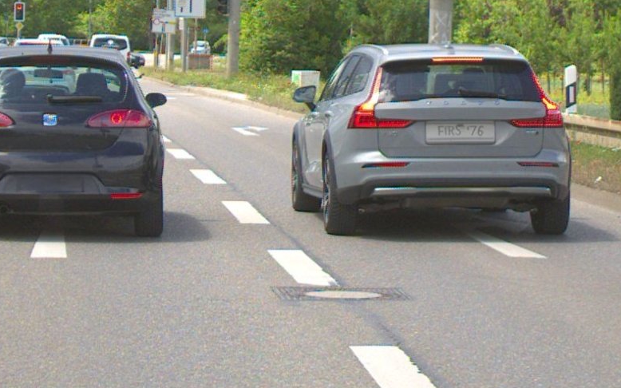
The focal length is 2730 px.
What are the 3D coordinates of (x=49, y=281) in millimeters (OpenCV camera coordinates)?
(-1611, 542, 16912)

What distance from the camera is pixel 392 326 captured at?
1450cm

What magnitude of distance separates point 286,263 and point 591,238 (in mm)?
3228

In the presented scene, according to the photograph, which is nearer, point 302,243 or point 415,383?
point 415,383

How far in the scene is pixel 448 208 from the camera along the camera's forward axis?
20.1 meters

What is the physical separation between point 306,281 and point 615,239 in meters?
4.70

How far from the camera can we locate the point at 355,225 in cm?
2069

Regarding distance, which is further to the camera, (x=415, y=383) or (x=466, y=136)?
(x=466, y=136)

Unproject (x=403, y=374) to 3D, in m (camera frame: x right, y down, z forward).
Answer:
(0.42, 0.82, 12.55)

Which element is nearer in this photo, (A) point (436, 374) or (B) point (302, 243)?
(A) point (436, 374)

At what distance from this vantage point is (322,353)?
13254 mm

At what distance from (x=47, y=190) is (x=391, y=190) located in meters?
2.55

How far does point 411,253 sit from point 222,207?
17.0 ft

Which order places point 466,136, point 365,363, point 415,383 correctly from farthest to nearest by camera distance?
point 466,136 → point 365,363 → point 415,383

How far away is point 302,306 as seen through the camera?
15661 mm

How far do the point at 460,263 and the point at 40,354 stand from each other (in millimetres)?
5974

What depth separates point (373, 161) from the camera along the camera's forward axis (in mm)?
20096

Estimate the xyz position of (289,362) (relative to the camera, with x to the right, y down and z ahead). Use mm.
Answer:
(-101, 784, 12906)

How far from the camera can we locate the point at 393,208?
20.6m

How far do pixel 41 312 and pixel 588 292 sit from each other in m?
3.41

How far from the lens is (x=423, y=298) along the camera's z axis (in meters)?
16.0

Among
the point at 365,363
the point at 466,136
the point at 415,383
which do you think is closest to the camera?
the point at 415,383

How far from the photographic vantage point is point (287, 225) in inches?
883
